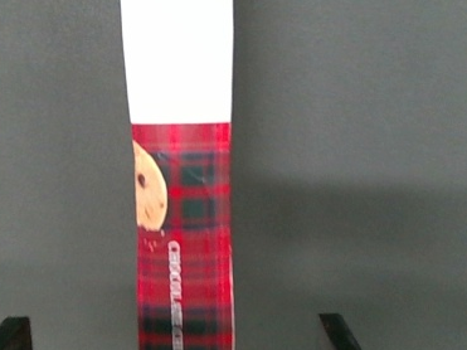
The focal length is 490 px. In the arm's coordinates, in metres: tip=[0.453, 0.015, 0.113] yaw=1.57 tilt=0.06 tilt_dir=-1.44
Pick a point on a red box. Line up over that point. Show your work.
Red box: at (176, 231)
Spot straight below the gripper: (177, 285)
Gap right in the image ≈ 0.000 m
Gap up in the image ≈ 0.022 m
Image right, in the arm's axes = (cos(yaw), sin(yaw)) = (cos(1.57), sin(1.57)) = (0.001, 1.000)
Image up, in the arm's axes = (-sin(yaw), cos(yaw)) = (-1.000, 0.001)
Move = gap right × image right + gap up × image up = 0.000 × (0.001, 1.000) + 0.022 × (-1.000, 0.001) = (-0.022, 0.000) m
Target = tip + move = (0.453, 0.015) + (-0.022, 0.000) = (0.431, 0.015) m
Length of the move = √((-0.022)² + 0.000²) = 0.022 m
Lined up before moving (within 0.02 m)? 0.022 ≥ 0.02, so no
